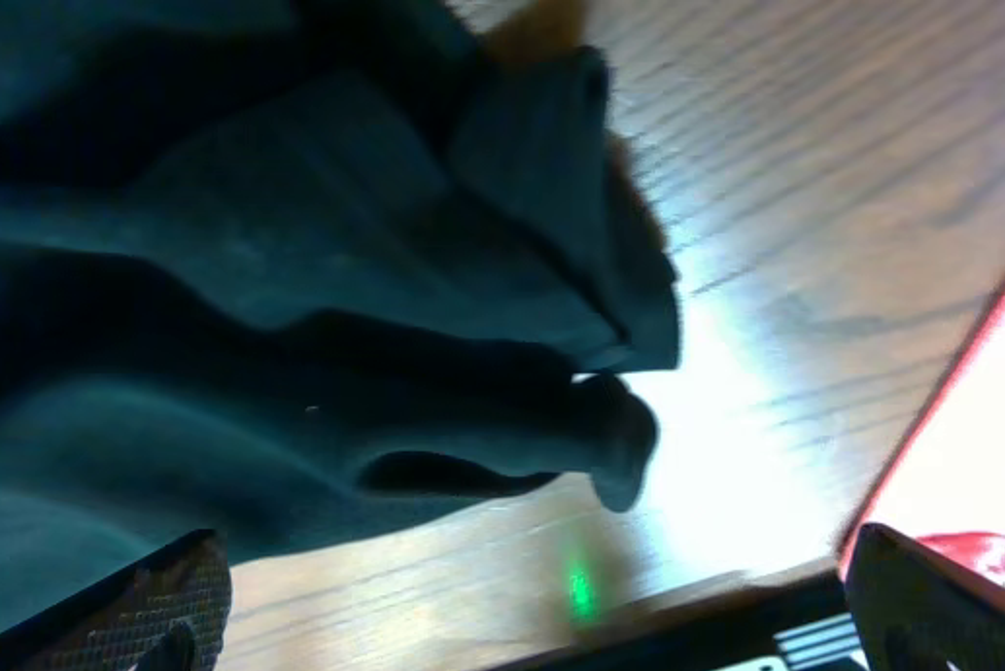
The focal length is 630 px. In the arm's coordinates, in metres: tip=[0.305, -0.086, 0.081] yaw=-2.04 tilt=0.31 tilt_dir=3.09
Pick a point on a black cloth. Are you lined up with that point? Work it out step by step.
Black cloth: pixel (290, 261)
Spot straight below the gripper: (497, 312)
Gap right in the image ≈ -0.043 m
Gap up in the image ≈ 0.016 m
Image right, in the arm's axes = (cos(yaw), sin(yaw)) = (cos(-2.04), sin(-2.04)) = (-0.452, -0.892)
Image up, in the arm's axes = (-sin(yaw), cos(yaw)) = (0.892, -0.452)
Move = gap right · image right + gap up · image up = -0.043 · (-0.452, -0.892) + 0.016 · (0.892, -0.452) = (0.034, 0.031) m
Target = tip + move = (0.305, -0.086) + (0.034, 0.031) = (0.339, -0.055) m
Distance to move = √(0.034² + 0.031²) = 0.046 m
Lined up (within 0.02 m)? 0.046 ≥ 0.02, so no
